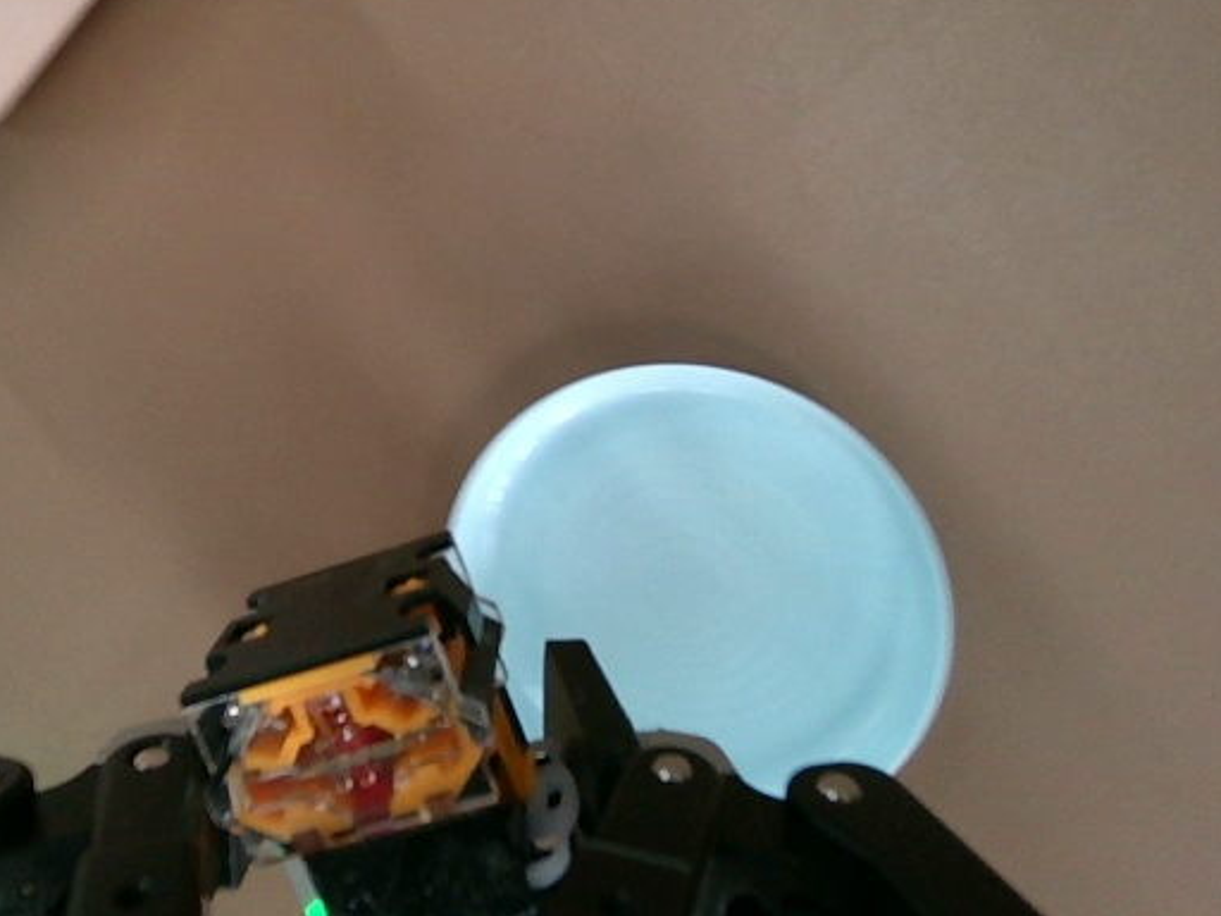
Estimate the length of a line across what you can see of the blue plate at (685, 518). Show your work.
True size ≈ 18.4 cm
Edge pixels: (455, 511), (951, 630)
Apparent size = √((951 − 455)² + (630 − 511)²) = 510 px
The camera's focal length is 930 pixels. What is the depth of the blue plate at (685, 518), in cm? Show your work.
Depth = focal length × true size ÷ apparent size = 930 × 18.4 ÷ 510 = 33.6 cm
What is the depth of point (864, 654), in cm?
33.7
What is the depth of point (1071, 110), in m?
0.30
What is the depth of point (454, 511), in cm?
36.5
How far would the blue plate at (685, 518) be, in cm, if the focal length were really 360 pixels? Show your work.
Depth = focal length × true size ÷ apparent size = 360 × 18.4 ÷ 510 = 13.0 cm
